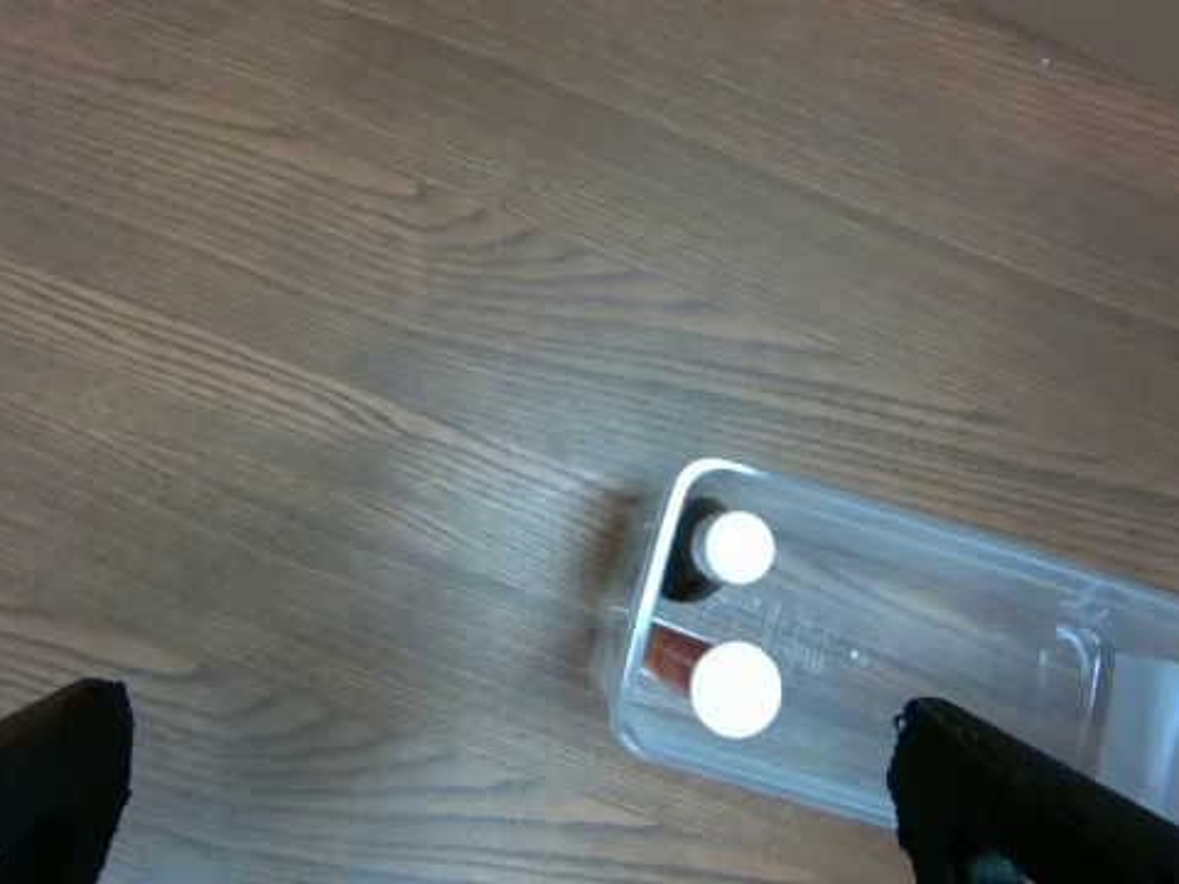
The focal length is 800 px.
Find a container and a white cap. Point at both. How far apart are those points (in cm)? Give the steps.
Container: pixel (902, 610), depth ≈ 45.2 cm
White cap: pixel (738, 688), depth ≈ 29.3 cm
Difference in the image plane ≈ 14.0 cm
Depth difference = 45.2 − 29.3 = 15.9 cm
Total distance = √(difference in the image plane² + depth difference²) = √(14.0² + 15.9²) = 21.2 cm
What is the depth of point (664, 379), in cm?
45.2
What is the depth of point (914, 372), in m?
0.473
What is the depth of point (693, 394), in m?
0.453
